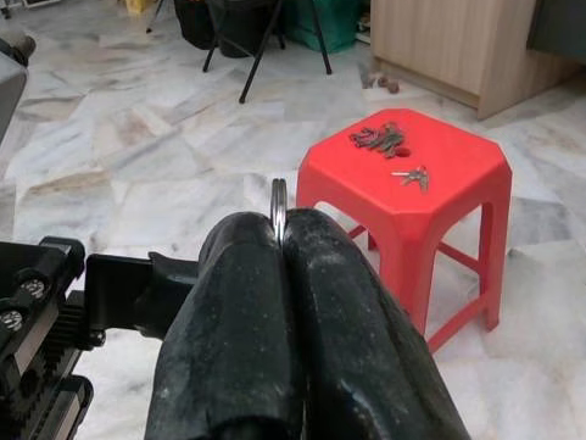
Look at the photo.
Input: What distance is the surface at (491,151) from the camera at?
Options: 82 centimetres | 181 centimetres
Output: 82 centimetres
Input: Is the surface at (268,249) farther from the camera than the surface at (561,358)?
Options: No | Yes
Output: No
Input: Next, the distance between the surface at (14,376) and the surface at (540,246).
Options: 133 centimetres | 40 centimetres | 73 centimetres | 22 centimetres
Output: 133 centimetres
Input: Guess how far the surface at (14,376) is from the lens.
Options: 22 centimetres | 10 centimetres | 46 centimetres
Output: 10 centimetres
Input: If I'm looking through this camera, how far away is the surface at (540,246)?
Options: 125 centimetres | 58 centimetres
Output: 125 centimetres
Input: Which one is more in the foreground, the surface at (439,159) or the surface at (539,255)?
Options: the surface at (539,255) | the surface at (439,159)
Output: the surface at (439,159)
